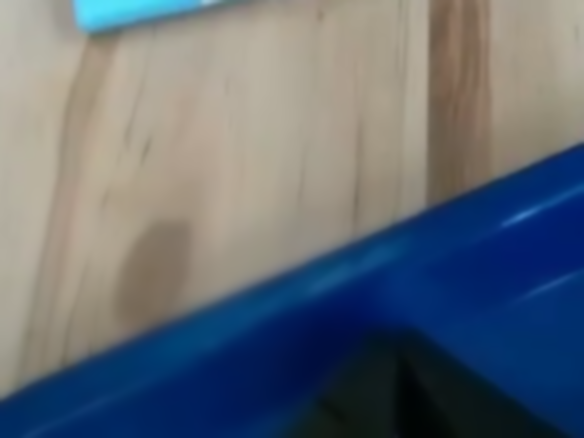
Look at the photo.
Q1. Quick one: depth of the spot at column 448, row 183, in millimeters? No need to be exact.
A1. 139 millimetres

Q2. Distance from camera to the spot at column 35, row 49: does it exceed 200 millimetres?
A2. no

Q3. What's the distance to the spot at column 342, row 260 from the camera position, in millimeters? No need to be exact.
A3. 109 millimetres

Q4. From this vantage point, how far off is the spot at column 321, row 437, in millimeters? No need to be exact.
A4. 62 millimetres

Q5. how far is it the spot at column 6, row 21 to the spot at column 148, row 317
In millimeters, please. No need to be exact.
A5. 105 millimetres

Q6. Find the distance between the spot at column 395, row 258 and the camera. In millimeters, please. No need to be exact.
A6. 108 millimetres

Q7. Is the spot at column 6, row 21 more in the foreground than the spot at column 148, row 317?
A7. no

